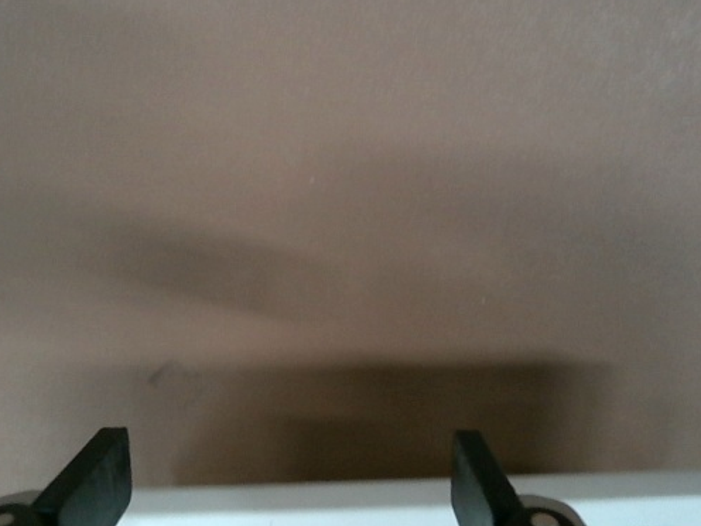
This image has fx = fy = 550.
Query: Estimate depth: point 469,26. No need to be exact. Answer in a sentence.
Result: The scene depth at point 469,26 is 21 centimeters.
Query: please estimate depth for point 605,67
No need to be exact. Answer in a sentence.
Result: From where the picture was taken, point 605,67 is about 22 centimeters away.
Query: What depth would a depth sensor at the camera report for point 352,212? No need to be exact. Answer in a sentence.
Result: In this image, the depth of point 352,212 is roughly 24 centimeters.
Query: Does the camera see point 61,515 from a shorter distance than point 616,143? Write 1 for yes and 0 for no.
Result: 1
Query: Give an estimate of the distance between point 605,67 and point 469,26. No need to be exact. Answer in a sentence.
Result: Between point 605,67 and point 469,26, the distance is 6 centimeters.
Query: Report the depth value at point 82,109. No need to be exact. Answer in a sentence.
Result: From the lens, point 82,109 is about 21 centimeters away.
